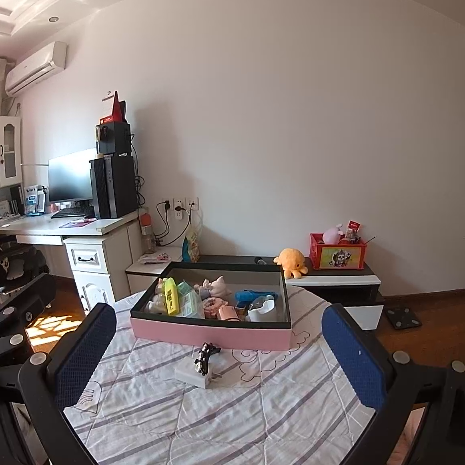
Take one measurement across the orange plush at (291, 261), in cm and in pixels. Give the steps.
True span ~ 18.0 cm
Edge pixels: (283, 249), (301, 277)
Span in the image = sqrt((301 - 283)**2 + (277 - 249)**2) = 33 px
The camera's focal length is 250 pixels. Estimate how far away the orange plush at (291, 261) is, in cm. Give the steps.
Depth = focal length * true span / span in the image = 250 * 18.0 / 33 = 136.4 cm
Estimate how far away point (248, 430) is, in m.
0.23
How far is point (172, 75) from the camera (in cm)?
138.7
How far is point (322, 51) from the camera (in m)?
1.17
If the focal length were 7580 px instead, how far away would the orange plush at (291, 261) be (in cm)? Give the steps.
Depth = focal length * true span / span in the image = 7580 * 18.0 / 33 = 4134.5 cm
